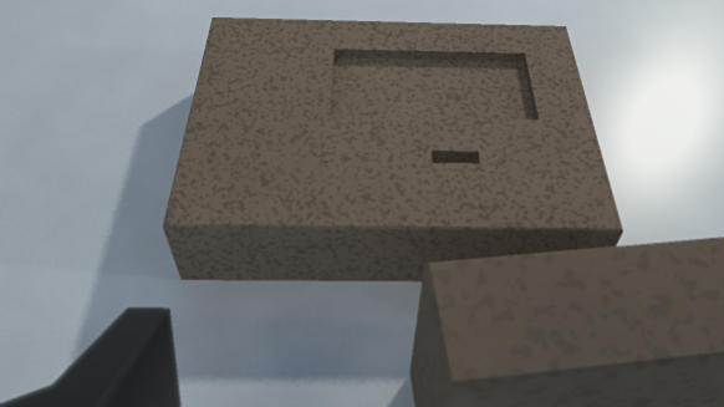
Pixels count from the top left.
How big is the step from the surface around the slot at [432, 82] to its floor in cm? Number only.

0.3

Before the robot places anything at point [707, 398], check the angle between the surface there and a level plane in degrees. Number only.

90

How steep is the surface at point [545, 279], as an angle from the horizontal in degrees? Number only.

0

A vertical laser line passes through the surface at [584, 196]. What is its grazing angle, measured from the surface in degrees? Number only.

90

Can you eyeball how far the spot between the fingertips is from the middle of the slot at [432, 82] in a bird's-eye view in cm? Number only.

10.1

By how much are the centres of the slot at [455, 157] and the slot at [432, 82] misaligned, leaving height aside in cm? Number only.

2.8

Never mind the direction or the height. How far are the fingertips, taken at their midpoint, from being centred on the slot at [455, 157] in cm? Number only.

7.4

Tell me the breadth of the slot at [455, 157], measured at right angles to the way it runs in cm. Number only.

0.4

